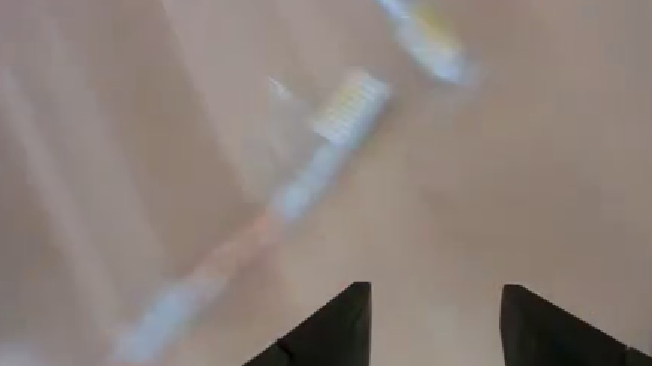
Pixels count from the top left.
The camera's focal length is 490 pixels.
Where is the wrapped toothbrush near column 266, row 215 left-right relative to the gripper fingers, and how far? No need to be exact.

64 mm left to line up with the wrapped toothbrush near column 266, row 215.

